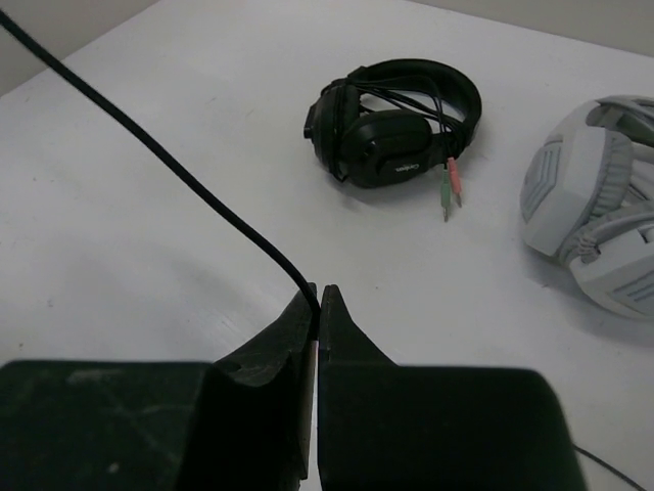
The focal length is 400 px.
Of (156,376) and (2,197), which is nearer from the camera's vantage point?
(156,376)

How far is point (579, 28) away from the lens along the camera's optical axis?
485 millimetres

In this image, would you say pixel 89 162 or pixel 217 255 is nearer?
pixel 217 255

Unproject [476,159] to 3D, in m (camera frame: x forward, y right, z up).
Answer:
(0.406, 0.143, 0.085)

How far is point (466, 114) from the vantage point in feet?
1.36

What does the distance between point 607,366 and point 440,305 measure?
12.2cm

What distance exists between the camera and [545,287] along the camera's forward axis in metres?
0.32

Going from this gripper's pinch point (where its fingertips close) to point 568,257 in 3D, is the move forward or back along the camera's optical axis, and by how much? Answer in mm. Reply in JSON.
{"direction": "forward", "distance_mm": 123}

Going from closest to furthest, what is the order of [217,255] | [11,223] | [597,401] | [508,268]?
[597,401]
[508,268]
[217,255]
[11,223]

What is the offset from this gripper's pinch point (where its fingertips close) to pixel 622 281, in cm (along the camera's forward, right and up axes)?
(9.7, 18.4, -0.5)

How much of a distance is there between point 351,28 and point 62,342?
52.2 cm

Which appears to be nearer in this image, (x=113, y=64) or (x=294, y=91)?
(x=294, y=91)

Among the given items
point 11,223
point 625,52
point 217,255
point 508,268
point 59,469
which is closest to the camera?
point 59,469

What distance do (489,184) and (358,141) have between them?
13.8 centimetres

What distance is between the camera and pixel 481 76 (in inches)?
18.80

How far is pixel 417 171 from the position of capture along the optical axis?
0.37 metres

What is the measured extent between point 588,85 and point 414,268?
31.2cm

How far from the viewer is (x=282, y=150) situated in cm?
44.5

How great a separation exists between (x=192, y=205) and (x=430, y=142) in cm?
24.5

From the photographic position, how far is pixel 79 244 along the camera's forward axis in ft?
1.32

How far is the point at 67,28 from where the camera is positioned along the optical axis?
61.0 cm

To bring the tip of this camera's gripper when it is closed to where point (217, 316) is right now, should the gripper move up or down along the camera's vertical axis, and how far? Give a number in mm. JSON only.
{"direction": "down", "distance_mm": 44}

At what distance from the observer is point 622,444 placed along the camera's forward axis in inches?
10.06

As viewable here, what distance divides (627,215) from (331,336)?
0.23 meters

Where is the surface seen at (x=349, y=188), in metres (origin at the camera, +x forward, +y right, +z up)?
(0.403, 0.014, 0.054)

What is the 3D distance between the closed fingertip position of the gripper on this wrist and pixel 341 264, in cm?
20.7

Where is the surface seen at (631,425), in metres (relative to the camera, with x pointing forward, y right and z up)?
(0.261, 0.194, -0.120)
